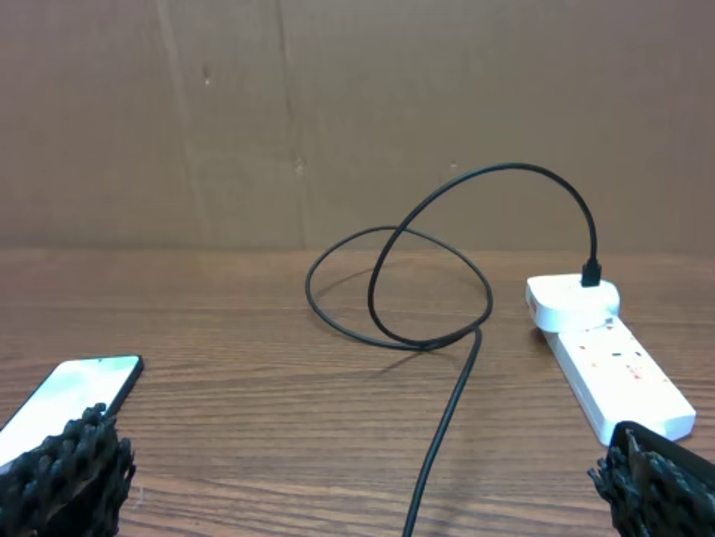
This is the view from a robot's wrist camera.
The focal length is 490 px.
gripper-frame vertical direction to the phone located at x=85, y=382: down
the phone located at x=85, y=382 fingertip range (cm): 39.1
